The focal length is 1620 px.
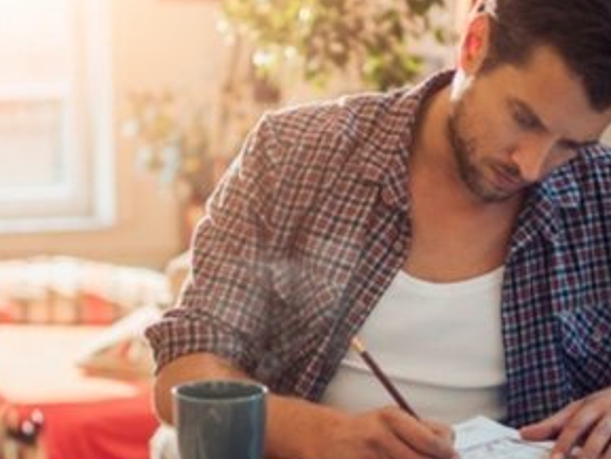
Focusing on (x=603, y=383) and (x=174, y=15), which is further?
(x=174, y=15)

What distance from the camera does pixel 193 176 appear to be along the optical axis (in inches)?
240

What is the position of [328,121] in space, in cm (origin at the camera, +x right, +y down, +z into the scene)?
(3, -14, 207)

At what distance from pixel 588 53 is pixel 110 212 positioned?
491 centimetres

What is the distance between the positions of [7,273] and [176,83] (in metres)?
1.57

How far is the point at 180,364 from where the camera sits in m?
1.83

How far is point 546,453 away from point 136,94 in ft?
15.1

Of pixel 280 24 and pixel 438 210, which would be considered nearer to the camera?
pixel 438 210

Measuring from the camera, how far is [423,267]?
6.50 feet

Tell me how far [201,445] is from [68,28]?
208 inches

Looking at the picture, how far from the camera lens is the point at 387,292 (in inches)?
77.3

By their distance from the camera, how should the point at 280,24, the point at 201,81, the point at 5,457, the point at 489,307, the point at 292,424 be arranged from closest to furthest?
the point at 5,457, the point at 292,424, the point at 489,307, the point at 280,24, the point at 201,81

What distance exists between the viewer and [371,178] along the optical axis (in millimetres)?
1988

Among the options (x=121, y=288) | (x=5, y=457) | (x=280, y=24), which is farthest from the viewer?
(x=121, y=288)

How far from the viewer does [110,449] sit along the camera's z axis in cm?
387

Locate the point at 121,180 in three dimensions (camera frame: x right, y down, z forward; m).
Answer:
(-0.72, -0.19, 6.44)

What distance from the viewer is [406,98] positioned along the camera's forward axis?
6.75 ft

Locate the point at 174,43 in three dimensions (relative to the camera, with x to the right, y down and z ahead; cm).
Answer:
(-51, -73, 642)

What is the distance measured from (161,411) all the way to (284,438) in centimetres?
28

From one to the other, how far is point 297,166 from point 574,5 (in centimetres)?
45

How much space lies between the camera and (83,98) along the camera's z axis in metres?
6.56

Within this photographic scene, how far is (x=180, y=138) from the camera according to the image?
19.4 feet

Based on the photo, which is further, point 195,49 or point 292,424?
point 195,49
